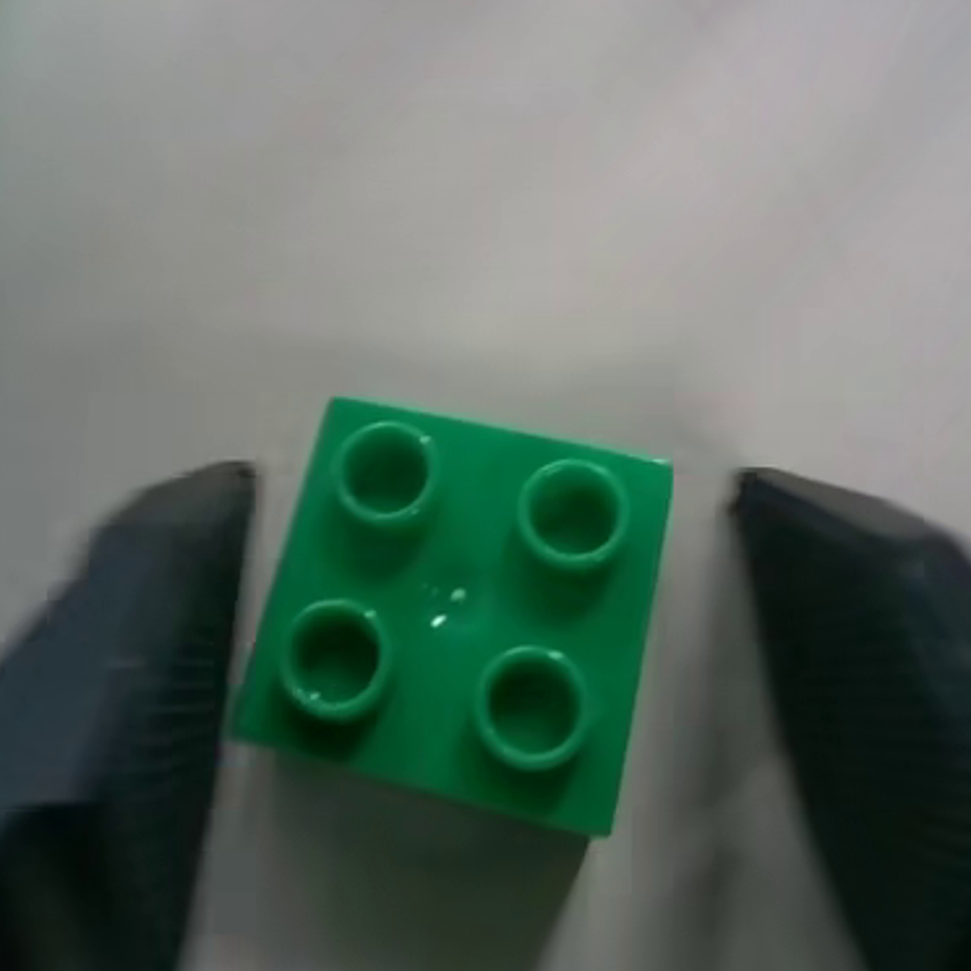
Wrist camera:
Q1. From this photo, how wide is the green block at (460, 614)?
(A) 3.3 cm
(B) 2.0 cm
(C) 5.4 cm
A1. (A)

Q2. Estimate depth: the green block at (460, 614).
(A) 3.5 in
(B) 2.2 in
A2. (A)

